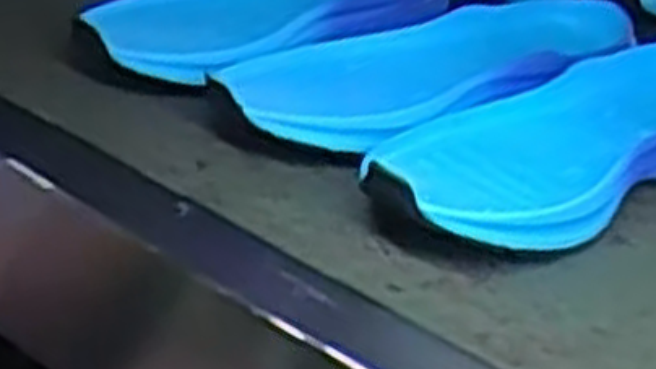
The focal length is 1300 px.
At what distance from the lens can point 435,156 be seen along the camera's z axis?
607 mm

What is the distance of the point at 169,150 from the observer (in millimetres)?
623

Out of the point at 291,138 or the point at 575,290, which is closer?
the point at 575,290

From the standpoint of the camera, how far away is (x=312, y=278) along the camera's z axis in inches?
20.54

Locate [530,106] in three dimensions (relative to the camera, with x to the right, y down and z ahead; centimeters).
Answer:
(10.2, -3.9, 65.3)

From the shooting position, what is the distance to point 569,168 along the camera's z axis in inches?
24.41

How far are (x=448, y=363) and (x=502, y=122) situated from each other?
0.192m

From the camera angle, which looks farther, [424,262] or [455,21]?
[455,21]

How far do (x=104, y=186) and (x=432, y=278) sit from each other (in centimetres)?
15.6

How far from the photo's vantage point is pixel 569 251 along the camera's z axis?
574mm

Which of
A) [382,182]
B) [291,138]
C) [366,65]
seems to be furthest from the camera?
[366,65]

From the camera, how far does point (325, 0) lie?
74.9 centimetres

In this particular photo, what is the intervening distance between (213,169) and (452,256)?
0.423 feet

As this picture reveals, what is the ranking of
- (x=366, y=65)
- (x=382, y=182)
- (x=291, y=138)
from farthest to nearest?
(x=366, y=65), (x=291, y=138), (x=382, y=182)

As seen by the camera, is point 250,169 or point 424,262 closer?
point 424,262

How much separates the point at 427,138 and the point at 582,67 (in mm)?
116

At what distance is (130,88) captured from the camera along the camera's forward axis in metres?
0.674

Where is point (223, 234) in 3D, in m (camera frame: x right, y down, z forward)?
(-0.044, 0.021, 0.546)

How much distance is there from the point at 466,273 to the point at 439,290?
1.8 cm

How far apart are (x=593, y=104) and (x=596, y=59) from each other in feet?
0.128

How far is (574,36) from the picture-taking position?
2.321 ft

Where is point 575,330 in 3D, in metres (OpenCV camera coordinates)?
(0.099, 0.058, 0.516)

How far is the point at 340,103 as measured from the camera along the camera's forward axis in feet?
2.114
